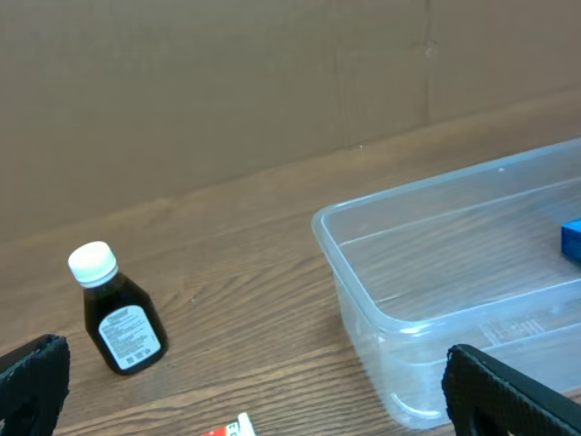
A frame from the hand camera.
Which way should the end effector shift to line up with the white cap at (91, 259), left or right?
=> left
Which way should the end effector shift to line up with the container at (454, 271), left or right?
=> right
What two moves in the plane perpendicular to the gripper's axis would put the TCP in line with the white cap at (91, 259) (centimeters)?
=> left by 11.6 centimeters, then down by 7.5 centimeters
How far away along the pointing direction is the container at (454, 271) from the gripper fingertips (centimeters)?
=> 21.5 centimeters
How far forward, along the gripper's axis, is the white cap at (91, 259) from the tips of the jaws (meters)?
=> 0.165 meters
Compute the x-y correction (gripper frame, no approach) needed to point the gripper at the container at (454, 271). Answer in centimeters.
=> right by 17.2 centimeters, then down by 11.8 centimeters
